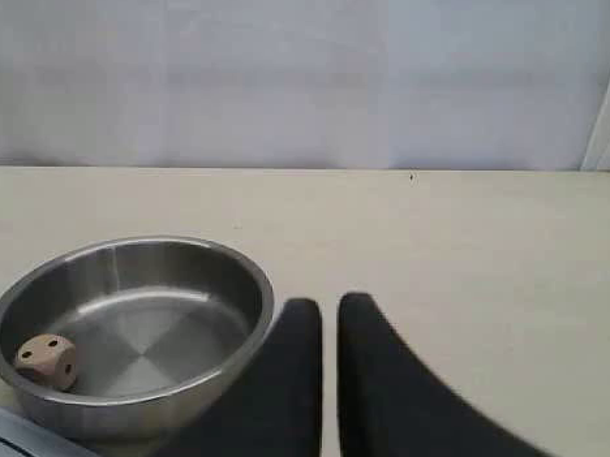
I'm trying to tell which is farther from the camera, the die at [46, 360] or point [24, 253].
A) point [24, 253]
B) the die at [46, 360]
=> A
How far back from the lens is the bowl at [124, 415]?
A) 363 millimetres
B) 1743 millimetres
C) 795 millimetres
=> A
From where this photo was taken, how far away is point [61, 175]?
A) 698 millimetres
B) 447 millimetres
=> A
